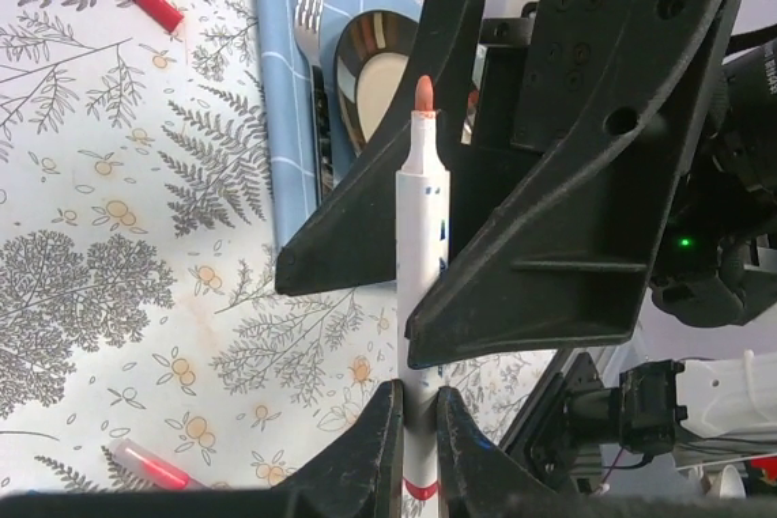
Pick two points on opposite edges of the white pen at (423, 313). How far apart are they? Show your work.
True span ≈ 10.9 cm
Opposite edges: (423, 78), (423, 499)
Apparent span = 499 − 78 = 421 px
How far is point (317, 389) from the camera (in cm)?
37.6
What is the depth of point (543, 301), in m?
0.151
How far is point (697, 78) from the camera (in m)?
0.136
